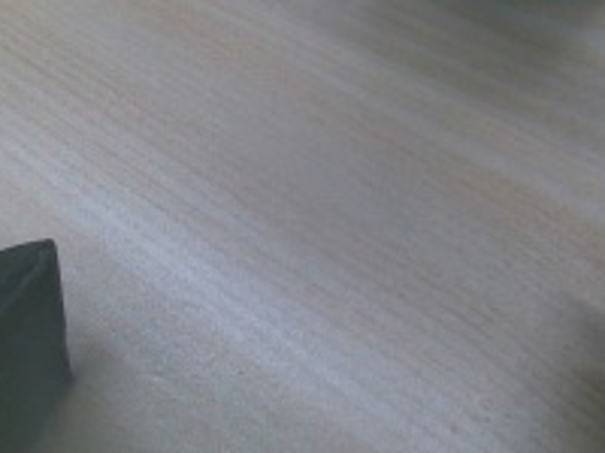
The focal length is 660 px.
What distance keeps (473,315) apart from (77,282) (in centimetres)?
6.5

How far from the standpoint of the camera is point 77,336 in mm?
102

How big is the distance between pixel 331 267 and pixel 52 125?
0.059m

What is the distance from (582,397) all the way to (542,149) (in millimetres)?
46

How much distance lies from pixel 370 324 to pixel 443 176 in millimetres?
32

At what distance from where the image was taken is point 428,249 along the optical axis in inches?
4.40

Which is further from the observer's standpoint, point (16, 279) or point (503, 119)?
point (503, 119)

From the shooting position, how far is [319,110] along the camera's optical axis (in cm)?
12.6

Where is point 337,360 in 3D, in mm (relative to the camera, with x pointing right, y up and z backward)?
(5, -21, -102)

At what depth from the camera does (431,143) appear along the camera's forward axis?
12.2cm

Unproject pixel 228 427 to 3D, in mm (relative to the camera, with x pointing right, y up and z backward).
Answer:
(-11, -30, -97)

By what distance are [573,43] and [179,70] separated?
80 mm

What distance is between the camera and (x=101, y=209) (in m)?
0.114

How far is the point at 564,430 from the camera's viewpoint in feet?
0.321

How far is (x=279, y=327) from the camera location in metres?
0.104

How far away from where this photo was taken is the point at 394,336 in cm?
10.4

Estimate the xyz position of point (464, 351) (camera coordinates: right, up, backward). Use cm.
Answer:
(2.5, -2.0, -10.3)

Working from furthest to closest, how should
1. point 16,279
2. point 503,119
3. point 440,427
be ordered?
point 503,119 > point 440,427 > point 16,279

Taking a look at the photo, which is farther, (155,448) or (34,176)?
(34,176)

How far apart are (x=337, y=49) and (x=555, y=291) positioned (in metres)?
0.063

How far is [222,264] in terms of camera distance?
0.110m

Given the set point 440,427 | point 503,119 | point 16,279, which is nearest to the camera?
point 16,279
